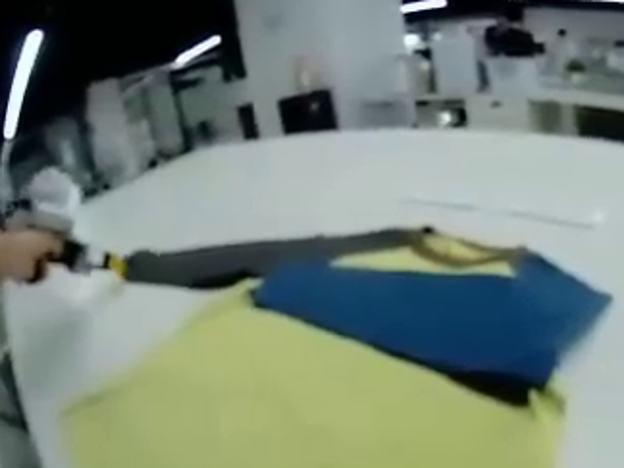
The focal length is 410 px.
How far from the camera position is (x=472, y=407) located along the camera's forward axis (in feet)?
0.720

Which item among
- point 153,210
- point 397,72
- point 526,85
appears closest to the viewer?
point 153,210

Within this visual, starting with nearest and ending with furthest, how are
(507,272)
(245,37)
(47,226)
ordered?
1. (507,272)
2. (47,226)
3. (245,37)

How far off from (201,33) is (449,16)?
11.806ft

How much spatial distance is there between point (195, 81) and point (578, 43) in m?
5.600

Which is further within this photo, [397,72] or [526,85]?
[397,72]

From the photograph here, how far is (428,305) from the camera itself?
12.86 inches

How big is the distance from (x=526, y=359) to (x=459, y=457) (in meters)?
0.084

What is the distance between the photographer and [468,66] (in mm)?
2249

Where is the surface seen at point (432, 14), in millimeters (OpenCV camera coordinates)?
(1638, -3501, 5437)

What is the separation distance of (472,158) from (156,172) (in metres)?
1.383

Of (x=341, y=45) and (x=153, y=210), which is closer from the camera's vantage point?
(x=153, y=210)

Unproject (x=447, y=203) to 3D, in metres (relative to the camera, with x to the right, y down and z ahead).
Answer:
(0.193, -0.048, 0.559)

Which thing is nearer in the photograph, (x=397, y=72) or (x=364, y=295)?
(x=364, y=295)

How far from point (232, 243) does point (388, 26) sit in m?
3.137

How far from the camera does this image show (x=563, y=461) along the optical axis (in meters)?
0.163

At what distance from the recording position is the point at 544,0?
4656mm

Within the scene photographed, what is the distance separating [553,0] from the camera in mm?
4576

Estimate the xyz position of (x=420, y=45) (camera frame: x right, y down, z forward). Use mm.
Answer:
(1335, -2647, 4986)

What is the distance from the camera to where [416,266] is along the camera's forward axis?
0.397 metres

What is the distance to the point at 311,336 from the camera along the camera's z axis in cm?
33.4

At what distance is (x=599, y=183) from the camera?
0.546 metres

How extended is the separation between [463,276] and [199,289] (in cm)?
30.6
